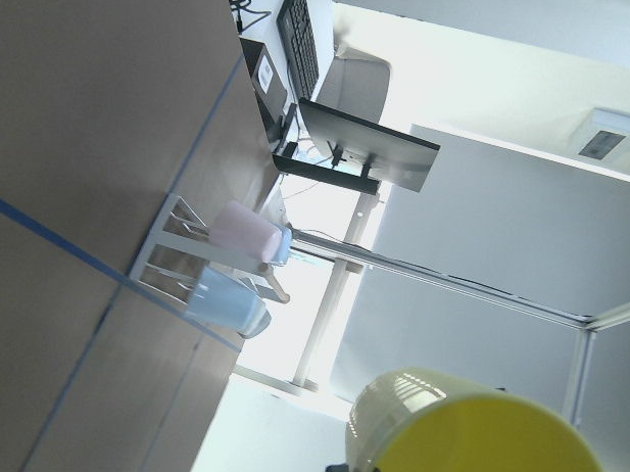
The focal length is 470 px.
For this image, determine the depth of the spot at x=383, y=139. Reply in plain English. The camera sees the spot at x=383, y=139 at a depth of 104.0 centimeters.
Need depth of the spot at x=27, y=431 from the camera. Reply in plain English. The range from the camera to the spot at x=27, y=431 is 47.5 centimeters.
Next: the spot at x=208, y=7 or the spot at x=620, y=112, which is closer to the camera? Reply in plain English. Between the spot at x=620, y=112 and the spot at x=208, y=7, the nearer to the camera turns out to be the spot at x=208, y=7.
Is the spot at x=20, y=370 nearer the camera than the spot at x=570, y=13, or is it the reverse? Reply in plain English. Between the spot at x=20, y=370 and the spot at x=570, y=13, the one that comes first in depth is the spot at x=20, y=370.
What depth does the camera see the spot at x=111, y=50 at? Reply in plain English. The spot at x=111, y=50 appears at a camera distance of 45.0 centimeters.
